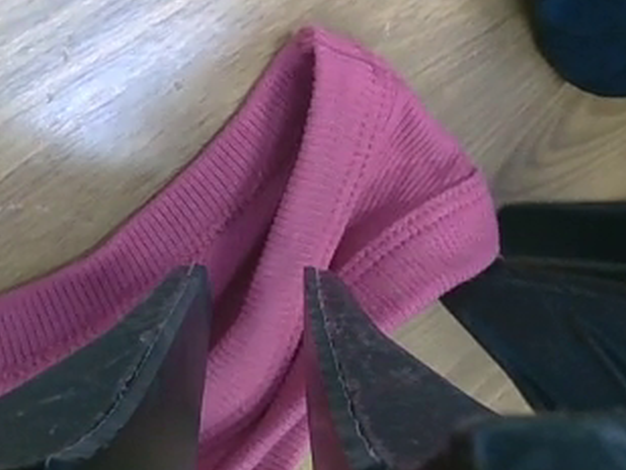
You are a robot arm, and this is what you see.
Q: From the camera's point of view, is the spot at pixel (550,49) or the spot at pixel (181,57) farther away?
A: The spot at pixel (550,49).
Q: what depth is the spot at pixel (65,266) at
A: 161 mm.
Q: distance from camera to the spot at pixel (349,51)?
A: 172 mm.
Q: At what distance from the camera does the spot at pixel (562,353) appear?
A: 182 mm.
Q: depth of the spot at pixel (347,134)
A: 170 mm.
